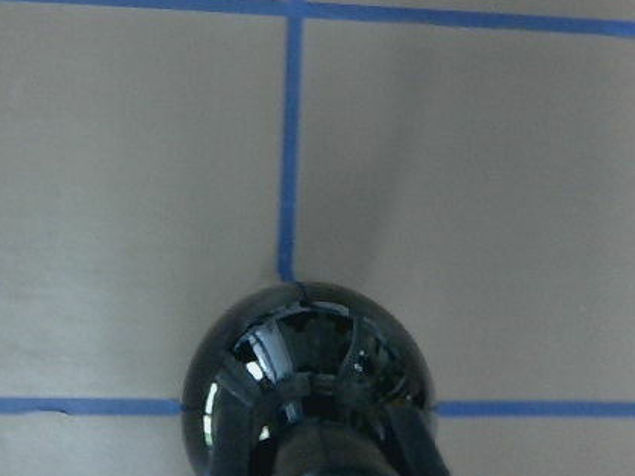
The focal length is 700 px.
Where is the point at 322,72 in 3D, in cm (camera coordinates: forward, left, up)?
(41.6, -0.3, 9.9)

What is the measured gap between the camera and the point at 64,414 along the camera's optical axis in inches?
15.89

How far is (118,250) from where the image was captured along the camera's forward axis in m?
0.403

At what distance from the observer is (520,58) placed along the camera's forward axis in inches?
17.10

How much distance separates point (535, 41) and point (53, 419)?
36.6cm

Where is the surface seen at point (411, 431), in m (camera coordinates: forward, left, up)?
(0.147, -0.019, -0.039)

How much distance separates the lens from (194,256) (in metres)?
0.410

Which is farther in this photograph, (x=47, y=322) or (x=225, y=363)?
(x=47, y=322)

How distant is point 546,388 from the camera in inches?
17.68

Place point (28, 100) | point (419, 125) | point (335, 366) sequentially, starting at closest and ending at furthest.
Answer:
point (335, 366), point (28, 100), point (419, 125)

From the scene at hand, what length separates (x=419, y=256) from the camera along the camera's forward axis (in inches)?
16.99

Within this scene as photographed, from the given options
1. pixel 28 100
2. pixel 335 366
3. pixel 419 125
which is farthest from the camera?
pixel 419 125

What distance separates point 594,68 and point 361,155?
6.17 inches

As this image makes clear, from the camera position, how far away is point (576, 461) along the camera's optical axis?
455 mm

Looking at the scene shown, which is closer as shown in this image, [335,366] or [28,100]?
[335,366]

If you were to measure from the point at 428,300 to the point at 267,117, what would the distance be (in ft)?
0.483

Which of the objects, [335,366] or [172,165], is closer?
[335,366]

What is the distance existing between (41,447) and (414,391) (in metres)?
0.283

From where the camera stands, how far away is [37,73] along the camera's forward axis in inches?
15.33

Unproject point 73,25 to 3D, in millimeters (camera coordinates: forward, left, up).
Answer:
(391, 141, 123)

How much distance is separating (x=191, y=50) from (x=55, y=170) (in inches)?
4.16

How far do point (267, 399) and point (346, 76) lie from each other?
28.2 cm

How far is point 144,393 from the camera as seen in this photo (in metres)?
0.410
